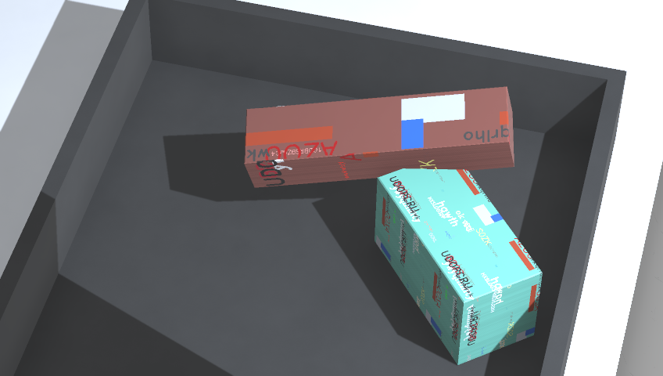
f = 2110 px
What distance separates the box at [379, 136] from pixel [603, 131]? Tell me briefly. Straight line: 0.18 m.
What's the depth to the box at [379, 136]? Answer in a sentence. The box at [379, 136] sits about 1.56 m away.
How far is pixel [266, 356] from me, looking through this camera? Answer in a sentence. It's roughly 1.54 m from the lens.
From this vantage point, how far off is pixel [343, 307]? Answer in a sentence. Pixel [343, 307] sits about 1.58 m away.
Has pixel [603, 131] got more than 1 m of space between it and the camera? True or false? True.
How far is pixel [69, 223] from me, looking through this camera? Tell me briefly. Approximately 1.60 m.
